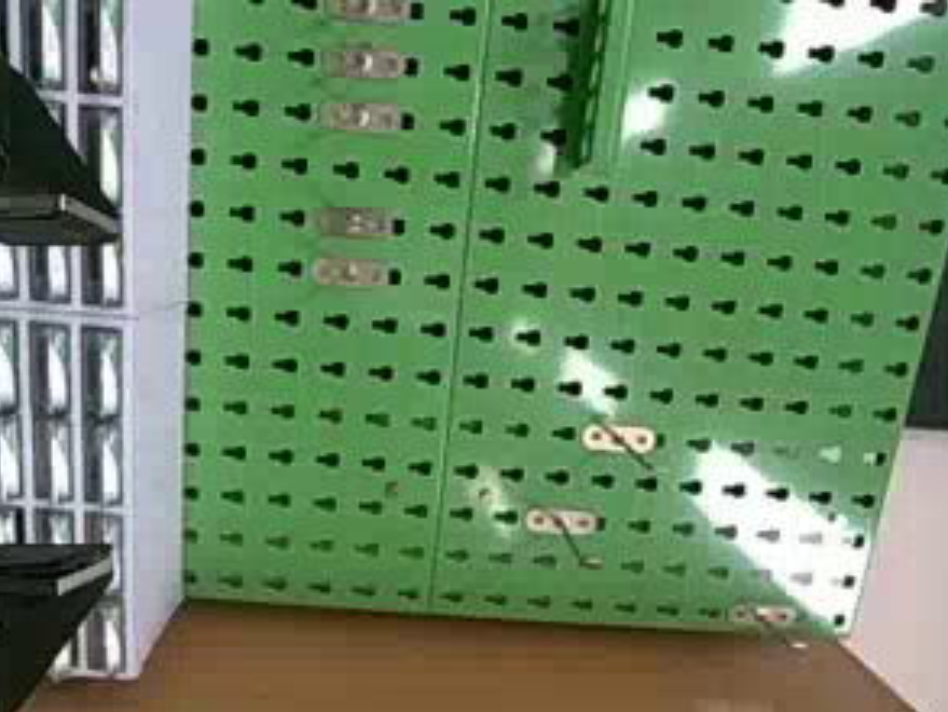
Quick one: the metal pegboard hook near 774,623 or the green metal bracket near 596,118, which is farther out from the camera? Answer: The metal pegboard hook.
